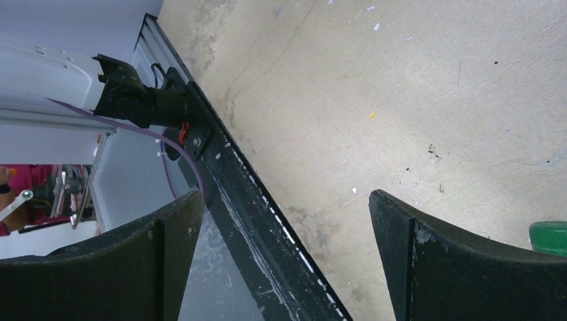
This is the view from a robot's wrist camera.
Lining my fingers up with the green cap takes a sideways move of 15.3 centimeters right.
